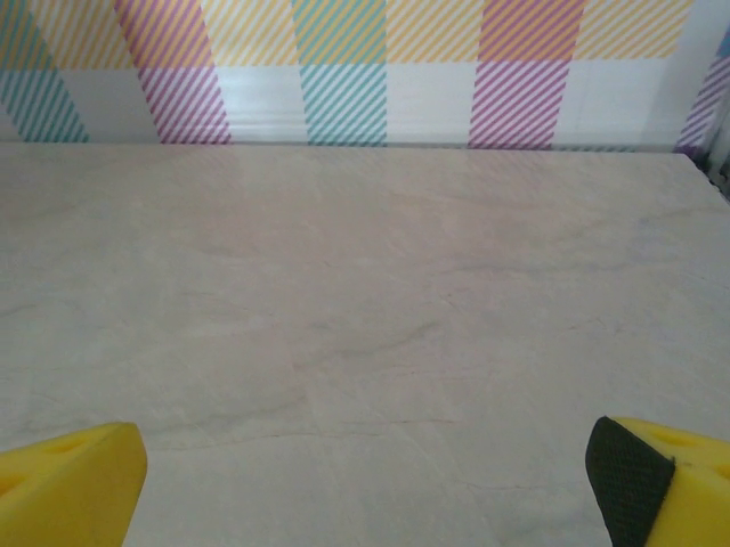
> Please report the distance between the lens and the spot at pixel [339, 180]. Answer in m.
0.424 meters from the camera.
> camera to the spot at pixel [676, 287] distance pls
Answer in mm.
Roughly 300 millimeters.
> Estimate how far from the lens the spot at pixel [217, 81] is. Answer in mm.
Around 464 millimeters.
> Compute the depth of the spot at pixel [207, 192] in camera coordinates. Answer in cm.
Looks like 42.1 centimeters.
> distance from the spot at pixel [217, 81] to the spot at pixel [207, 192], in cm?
That's roughly 13.1 centimeters.
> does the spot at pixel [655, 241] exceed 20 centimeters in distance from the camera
Yes
